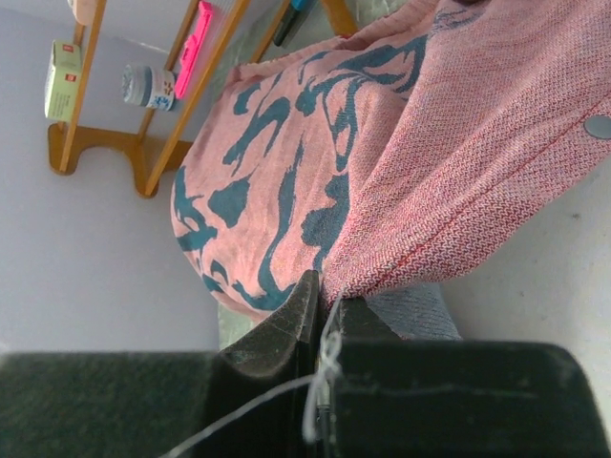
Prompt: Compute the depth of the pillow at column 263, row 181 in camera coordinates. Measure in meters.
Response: 0.380

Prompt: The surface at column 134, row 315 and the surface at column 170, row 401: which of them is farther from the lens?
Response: surface at column 134, row 315

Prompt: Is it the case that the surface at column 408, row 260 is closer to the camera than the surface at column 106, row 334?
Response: yes

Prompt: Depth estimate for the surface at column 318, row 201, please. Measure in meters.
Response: 0.308

